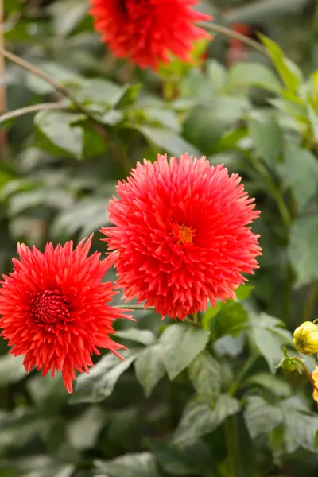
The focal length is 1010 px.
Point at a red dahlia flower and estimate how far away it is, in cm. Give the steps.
Position in the image: (182, 234)
Edges: (180, 157), (184, 318)
Span in the image = √((184 − 180)² + (318 − 157)²) = 161 px
Physical span ≈ 11.3 cm
Distance = focal length × physical span ÷ span in the image = 1010 × 11.3 ÷ 161 = 70.9 cm
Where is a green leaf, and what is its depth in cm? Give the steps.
Position in the image: (203, 418)
Edges: (172, 440), (235, 399)
Span in the image = √((235 − 172)² + (440 − 399)²) = 75 px
Physical span ≈ 6.7 cm
Distance = focal length × physical span ÷ span in the image = 1010 × 6.7 ÷ 75 = 90.2 cm
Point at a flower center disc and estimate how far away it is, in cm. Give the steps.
Position in the image: (50, 307)
Edges: (31, 304), (68, 309)
Span in the image = √((68 − 31)² + (309 − 304)²) = 37 px
Physical span ≈ 2.6 cm
Distance = focal length × physical span ÷ span in the image = 1010 × 2.6 ÷ 37 = 71.0 cm
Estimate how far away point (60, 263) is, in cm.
71.0
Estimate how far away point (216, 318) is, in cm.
84.9
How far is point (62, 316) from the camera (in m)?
0.705
